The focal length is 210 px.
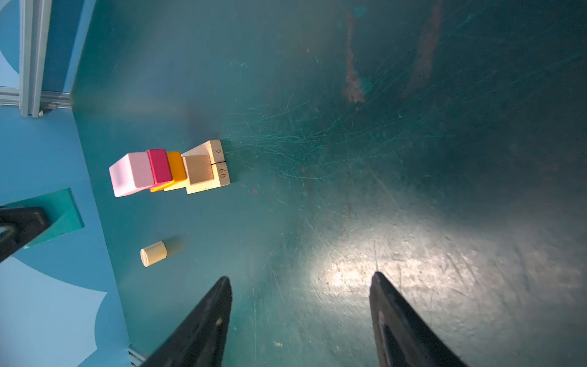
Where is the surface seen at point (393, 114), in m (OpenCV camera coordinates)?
(0.064, -0.034, 0.137)

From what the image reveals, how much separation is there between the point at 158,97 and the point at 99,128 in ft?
1.066

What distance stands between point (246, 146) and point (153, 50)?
0.752 feet

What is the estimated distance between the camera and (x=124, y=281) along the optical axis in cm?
54.7

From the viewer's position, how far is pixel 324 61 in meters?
0.159

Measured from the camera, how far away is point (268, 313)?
235 mm

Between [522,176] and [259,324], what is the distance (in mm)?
274

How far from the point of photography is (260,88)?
0.199m

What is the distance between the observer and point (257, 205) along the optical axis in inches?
8.76

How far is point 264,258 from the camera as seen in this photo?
0.226m

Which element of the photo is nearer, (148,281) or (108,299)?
(148,281)

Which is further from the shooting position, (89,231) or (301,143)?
(89,231)

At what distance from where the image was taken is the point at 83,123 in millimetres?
578

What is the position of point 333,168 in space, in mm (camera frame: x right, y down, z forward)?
(30, -1, 166)

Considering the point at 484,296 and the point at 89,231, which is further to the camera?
the point at 89,231

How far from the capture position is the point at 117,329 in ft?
1.945

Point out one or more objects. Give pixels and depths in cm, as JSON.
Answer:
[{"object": "tan cylinder", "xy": [153, 253], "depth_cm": 35.2}, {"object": "tan block", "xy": [198, 170], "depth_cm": 22.1}, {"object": "teal cube", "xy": [54, 216], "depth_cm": 14.9}]

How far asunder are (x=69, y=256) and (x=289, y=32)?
2.591ft
